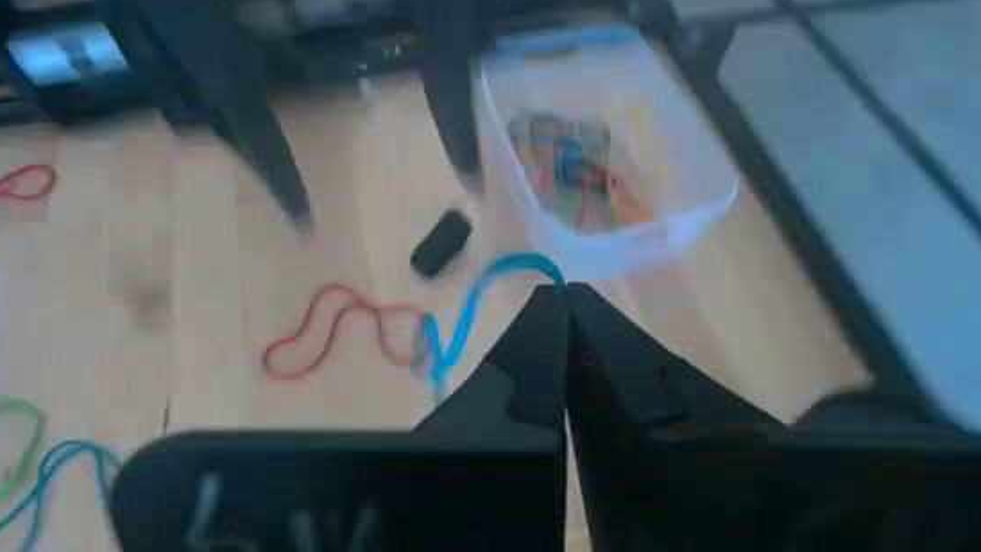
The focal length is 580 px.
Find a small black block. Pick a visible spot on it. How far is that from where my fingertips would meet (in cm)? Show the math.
Where the fingertips would meet: pixel (548, 326), depth ~ 10.9 cm
Small black block: pixel (443, 242), depth ~ 43.6 cm
Ahead = object depth - fingertip depth = 43.6 - 10.9 = 32.7 cm
Right of the fingertips ~ -4.7 cm
Down from the fingertips ~ -0.7 cm
Straight-line distance = sqrt(ahead**2 + right**2 + down**2) = sqrt(32.7**2 + (-4.7)**2 + (-0.7)**2) = 33.0 cm
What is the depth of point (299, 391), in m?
0.39
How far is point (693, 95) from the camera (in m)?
0.57
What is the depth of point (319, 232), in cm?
45.5
